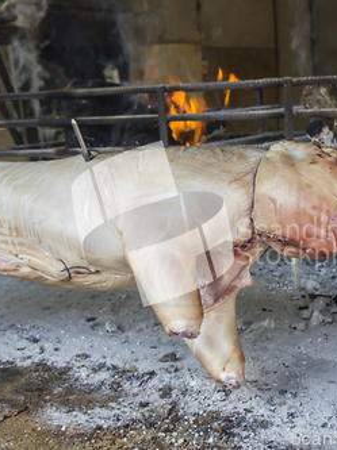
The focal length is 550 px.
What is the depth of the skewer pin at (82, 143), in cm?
222.5
